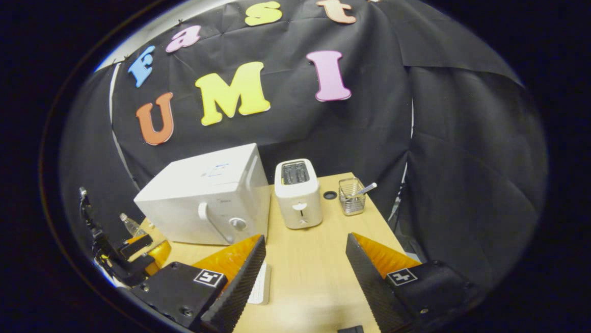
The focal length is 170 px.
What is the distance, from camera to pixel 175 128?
654 mm

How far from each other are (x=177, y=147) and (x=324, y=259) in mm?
887

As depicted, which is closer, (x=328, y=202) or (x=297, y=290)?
(x=297, y=290)

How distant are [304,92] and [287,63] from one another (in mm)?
190

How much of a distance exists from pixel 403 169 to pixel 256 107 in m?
0.903

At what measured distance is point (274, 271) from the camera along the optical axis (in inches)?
14.10

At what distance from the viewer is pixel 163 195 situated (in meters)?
0.354

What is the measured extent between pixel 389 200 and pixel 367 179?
0.286 metres

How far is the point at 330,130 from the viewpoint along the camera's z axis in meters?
0.749

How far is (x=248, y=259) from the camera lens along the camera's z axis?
9.3cm

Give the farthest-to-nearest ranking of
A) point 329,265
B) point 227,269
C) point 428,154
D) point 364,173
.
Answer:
point 364,173 > point 428,154 > point 329,265 > point 227,269

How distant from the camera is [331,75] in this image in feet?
2.055

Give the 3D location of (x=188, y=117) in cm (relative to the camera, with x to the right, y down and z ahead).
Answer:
(-54.8, -29.2, 66.2)

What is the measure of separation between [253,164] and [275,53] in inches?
24.26

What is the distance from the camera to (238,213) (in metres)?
0.368

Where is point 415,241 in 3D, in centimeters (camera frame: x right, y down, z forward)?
(83.1, 57.5, 77.4)

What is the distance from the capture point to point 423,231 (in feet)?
2.258

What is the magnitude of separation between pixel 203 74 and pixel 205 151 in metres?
0.480

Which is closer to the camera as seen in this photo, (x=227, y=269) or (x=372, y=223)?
(x=227, y=269)

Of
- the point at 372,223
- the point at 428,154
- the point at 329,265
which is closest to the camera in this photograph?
the point at 329,265

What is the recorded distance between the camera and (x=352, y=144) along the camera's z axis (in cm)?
77.4

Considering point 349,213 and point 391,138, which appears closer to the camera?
point 349,213

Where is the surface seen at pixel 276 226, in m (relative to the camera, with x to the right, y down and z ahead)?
(-0.066, 0.234, 0.525)
